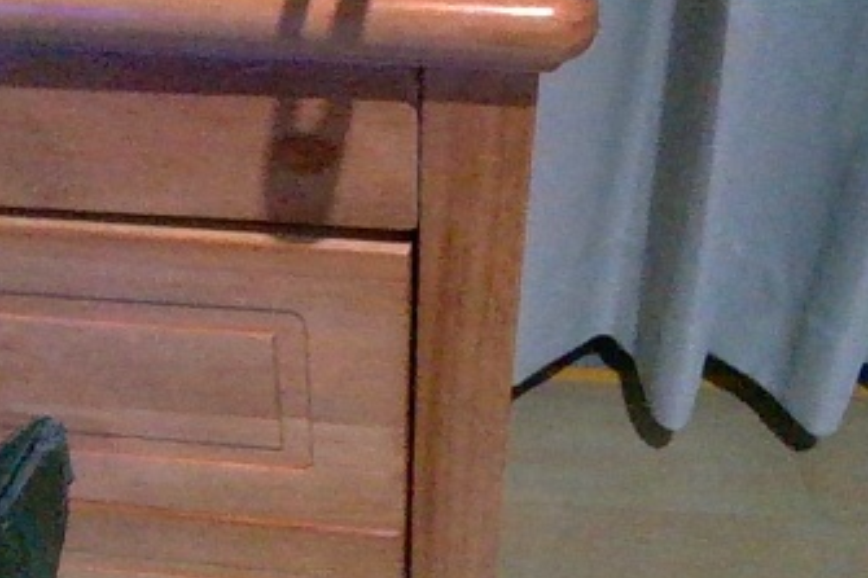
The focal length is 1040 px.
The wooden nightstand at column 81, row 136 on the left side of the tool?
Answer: yes
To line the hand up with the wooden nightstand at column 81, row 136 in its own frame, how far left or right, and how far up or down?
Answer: 11.9 cm left, 8.3 cm down
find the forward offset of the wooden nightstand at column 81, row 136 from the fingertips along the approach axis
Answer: approx. 25.1 cm
